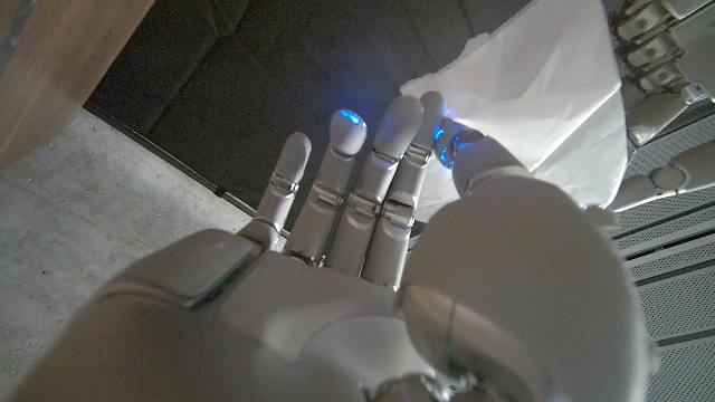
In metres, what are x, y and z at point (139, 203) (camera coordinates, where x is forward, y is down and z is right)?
(0.632, -0.014, -0.568)

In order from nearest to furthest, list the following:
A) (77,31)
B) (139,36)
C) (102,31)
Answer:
(77,31), (102,31), (139,36)

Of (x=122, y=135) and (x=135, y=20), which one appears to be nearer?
(x=135, y=20)

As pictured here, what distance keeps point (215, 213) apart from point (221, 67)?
444mm

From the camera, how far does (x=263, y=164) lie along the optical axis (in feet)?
2.278

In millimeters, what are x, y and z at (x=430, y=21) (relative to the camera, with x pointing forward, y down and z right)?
(468, -327, 129)

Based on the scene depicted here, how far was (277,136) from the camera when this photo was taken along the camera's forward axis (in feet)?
2.082

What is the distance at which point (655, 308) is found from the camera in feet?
3.139

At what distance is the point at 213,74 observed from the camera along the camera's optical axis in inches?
20.84

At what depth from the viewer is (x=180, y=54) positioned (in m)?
0.501

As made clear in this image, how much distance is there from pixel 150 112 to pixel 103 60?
0.476 feet

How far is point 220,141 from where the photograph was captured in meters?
0.642

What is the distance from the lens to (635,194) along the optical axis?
6.10 inches

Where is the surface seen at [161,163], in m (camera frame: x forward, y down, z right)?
(0.697, -0.120, -0.563)

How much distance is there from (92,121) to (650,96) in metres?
0.958

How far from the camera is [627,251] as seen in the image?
3.566 ft

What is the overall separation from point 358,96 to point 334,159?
49.5 cm

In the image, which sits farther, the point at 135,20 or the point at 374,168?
the point at 135,20

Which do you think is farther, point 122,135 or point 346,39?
point 122,135

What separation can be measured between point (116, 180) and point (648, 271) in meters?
1.853

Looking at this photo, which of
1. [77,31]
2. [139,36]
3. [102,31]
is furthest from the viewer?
[139,36]

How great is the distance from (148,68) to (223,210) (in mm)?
413

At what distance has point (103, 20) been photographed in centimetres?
35.1
